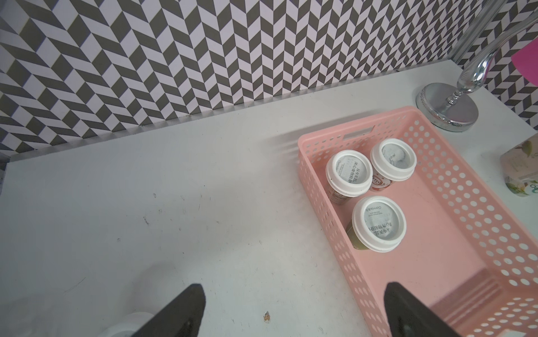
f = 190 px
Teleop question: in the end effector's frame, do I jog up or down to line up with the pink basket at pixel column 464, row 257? Move down.
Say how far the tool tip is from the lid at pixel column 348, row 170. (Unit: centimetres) My estimate: 23.6 cm.
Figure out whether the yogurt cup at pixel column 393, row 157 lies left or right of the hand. Right, no doubt.
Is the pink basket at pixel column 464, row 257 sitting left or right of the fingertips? The answer is right.
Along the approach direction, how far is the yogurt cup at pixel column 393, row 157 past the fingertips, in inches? Something like 9.6 in.
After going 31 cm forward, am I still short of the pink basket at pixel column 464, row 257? No.
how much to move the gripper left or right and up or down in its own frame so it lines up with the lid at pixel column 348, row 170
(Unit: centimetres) Aligning the claw with the lid at pixel column 348, row 170 in the gripper's own frame takes 10.3 cm to the right and 3.5 cm down.
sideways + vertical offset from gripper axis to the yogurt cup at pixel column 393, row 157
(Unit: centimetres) Move the gripper 18.9 cm to the right and 2.7 cm down.
